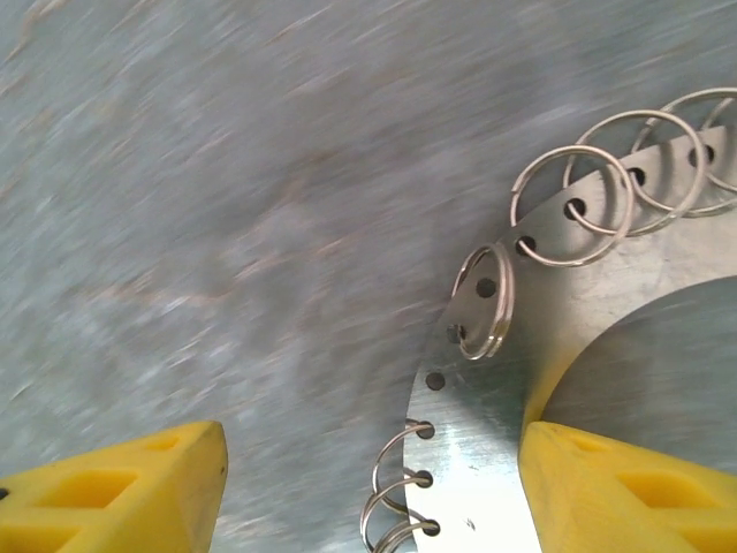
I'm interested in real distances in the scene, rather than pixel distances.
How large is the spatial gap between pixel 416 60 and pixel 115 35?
7.9 cm

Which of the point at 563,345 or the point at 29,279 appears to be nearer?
the point at 563,345

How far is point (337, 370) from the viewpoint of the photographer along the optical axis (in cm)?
11.1

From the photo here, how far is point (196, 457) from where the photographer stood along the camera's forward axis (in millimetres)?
79

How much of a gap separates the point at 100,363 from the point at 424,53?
4.84 inches

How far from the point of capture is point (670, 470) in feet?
0.229

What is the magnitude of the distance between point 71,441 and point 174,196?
0.289ft

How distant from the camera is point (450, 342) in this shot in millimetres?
99

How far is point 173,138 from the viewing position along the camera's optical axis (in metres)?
0.114

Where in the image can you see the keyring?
(503, 311)

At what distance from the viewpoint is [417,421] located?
10.5cm

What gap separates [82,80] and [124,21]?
0.020 metres

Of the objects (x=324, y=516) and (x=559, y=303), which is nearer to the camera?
(x=559, y=303)

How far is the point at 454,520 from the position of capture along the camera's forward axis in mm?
105

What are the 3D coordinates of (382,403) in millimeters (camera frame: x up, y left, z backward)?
(-32, -2, -109)

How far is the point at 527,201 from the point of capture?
9.3 centimetres

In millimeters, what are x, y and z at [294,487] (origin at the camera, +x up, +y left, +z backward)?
(-58, 21, -120)
